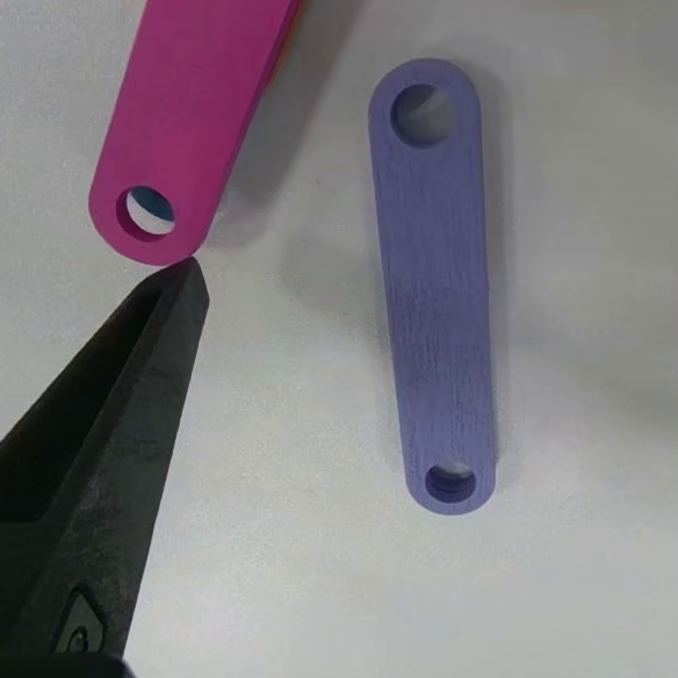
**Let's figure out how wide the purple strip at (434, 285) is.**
1.9 centimeters

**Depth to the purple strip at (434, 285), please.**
13.4 centimeters

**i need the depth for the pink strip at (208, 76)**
11.4 centimeters

